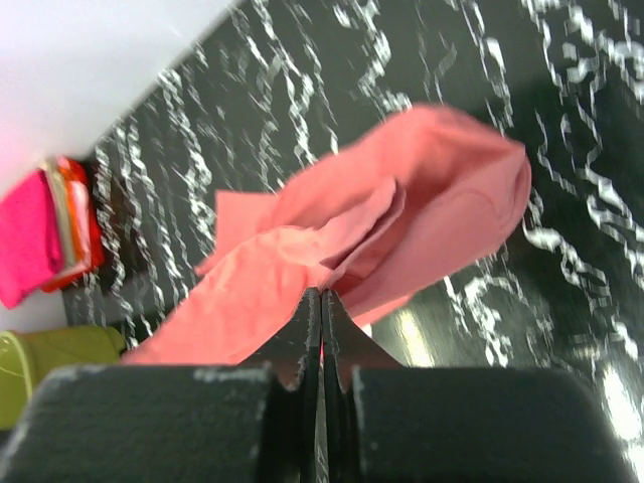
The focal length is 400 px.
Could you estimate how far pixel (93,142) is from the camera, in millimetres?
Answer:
777 millimetres, roughly.
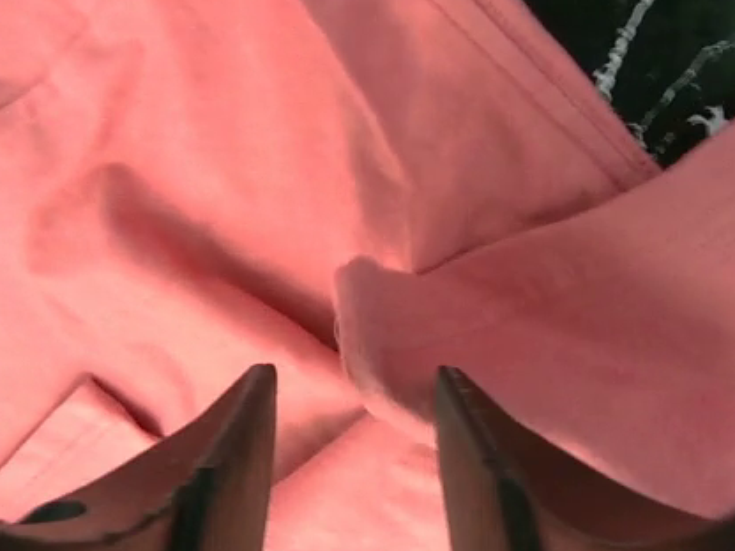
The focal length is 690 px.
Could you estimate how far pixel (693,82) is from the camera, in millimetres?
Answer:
161 millimetres, roughly.
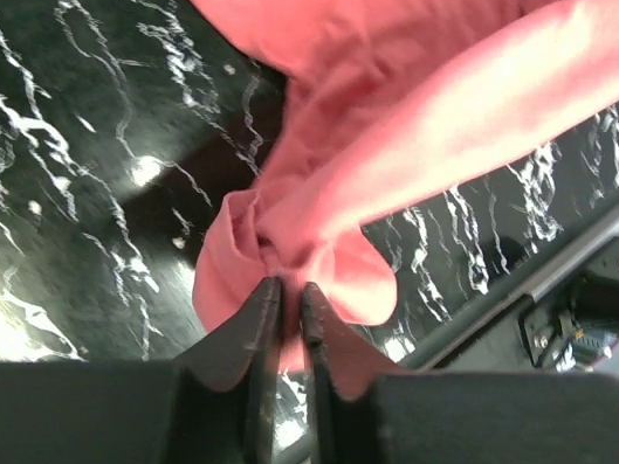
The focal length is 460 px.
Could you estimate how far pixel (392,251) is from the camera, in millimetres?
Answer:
406 millimetres, roughly.
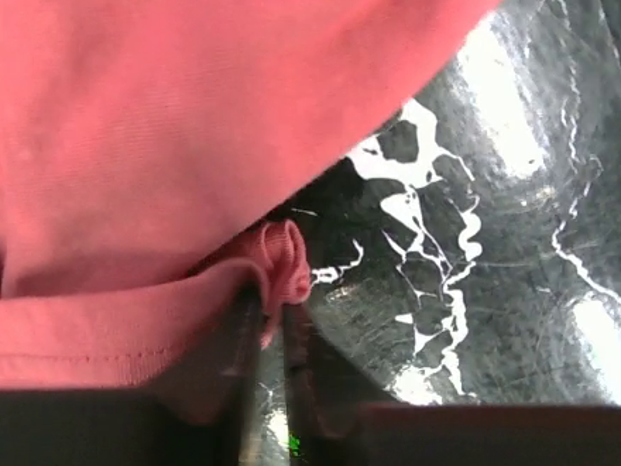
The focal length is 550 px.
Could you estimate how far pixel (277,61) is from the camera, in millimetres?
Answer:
113 millimetres, roughly.
